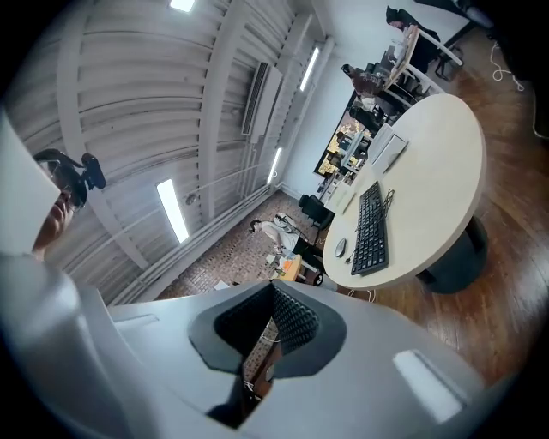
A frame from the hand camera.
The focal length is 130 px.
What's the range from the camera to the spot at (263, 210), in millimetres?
Around 4398 millimetres.

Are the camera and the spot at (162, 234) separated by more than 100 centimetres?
Yep.

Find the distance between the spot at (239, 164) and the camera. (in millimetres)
Around 3162 millimetres.

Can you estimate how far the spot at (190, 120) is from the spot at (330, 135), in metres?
Around 4.14 metres.

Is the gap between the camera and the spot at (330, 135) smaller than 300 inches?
Yep.

